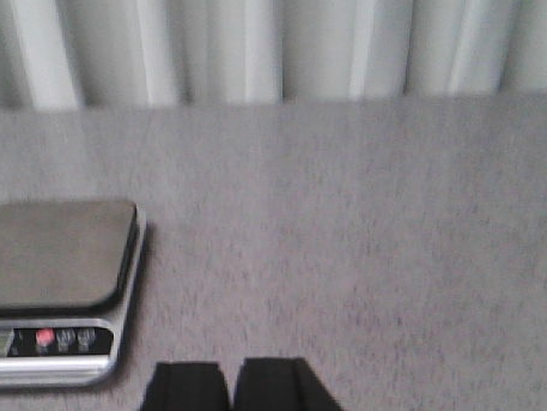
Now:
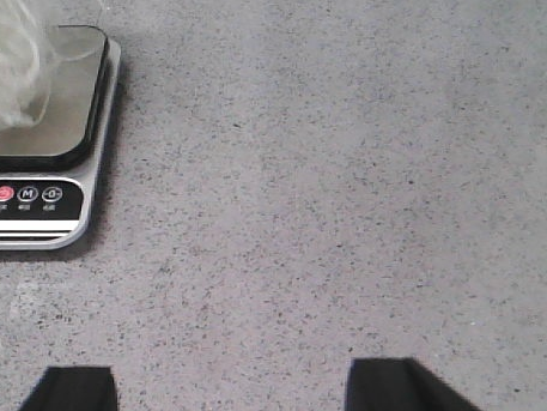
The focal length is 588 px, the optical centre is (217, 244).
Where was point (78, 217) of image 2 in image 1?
[108, 357]
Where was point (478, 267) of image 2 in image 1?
[464, 394]
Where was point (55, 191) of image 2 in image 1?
[89, 335]
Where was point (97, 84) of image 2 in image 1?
[127, 244]
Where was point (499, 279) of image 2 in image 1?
[484, 404]
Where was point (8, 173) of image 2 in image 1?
[50, 319]
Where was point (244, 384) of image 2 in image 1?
out of view
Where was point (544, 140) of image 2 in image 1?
[514, 283]
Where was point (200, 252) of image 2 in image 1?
hidden
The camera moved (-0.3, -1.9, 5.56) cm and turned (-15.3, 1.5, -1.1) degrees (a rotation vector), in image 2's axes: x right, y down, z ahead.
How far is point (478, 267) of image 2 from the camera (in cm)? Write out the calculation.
Match in image 1: (464, 394)
Lens distortion: small
Without the rotation = (464, 394) rotated by (15.3, -1.5, 1.1) degrees = (437, 237)
Parallax in x = 437 - 478 = -41 px
Pixels from centre = 437 - 217 = 220 px
Depth = (focal length * move right - pixels from centre * move ahead) / parallax = (588 * (-0.3) - 220 * 5.56) / (-41) = (-176.4 - 1223.2) / (-41) = -1399.6 / (-41) = 34.1 cm
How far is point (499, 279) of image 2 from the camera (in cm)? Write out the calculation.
Match in image 1: (484, 404)
Lens distortion: small
Without the rotation = (484, 404) rotated by (15.3, -1.5, 1.1) degrees = (455, 247)
Parallax in x = 455 - 499 = -44 px
Pixels from centre = 455 - 217 = 238 px
Depth = (focal length * move right - pixels from centre * move ahead) / parallax = (588 * (-0.3) - 238 * 5.56) / (-44) = (-176.4 - 1323.28) / (-44) = -1499.68 / (-44) = 34.1 cm
